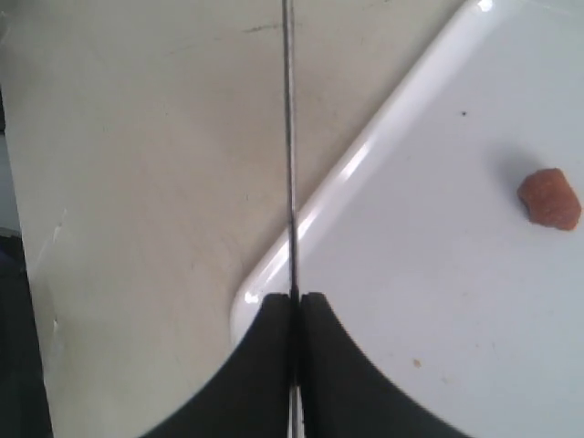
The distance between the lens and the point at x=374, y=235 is 0.239 meters.
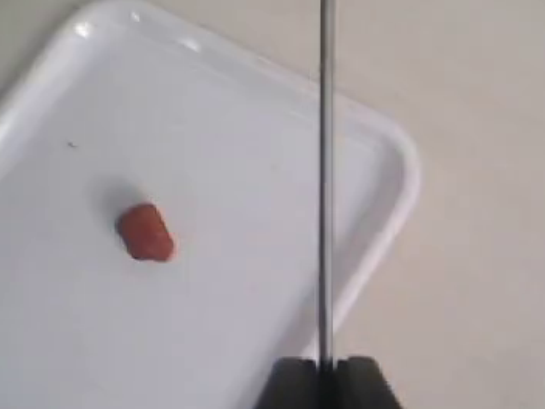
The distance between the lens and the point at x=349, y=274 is 0.295 meters.
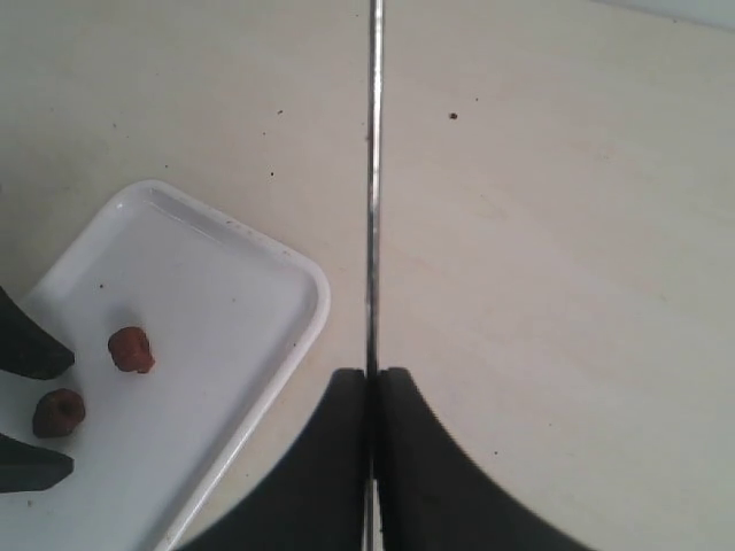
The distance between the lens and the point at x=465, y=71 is 0.341 meters.
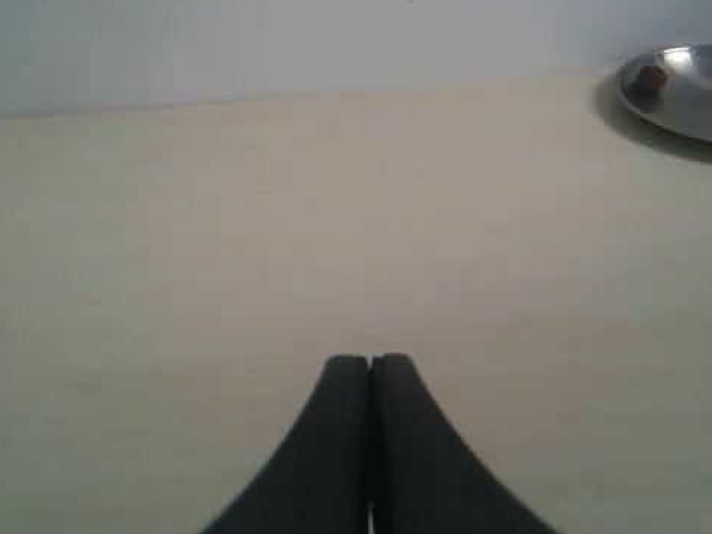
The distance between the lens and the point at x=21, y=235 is 0.472 meters.
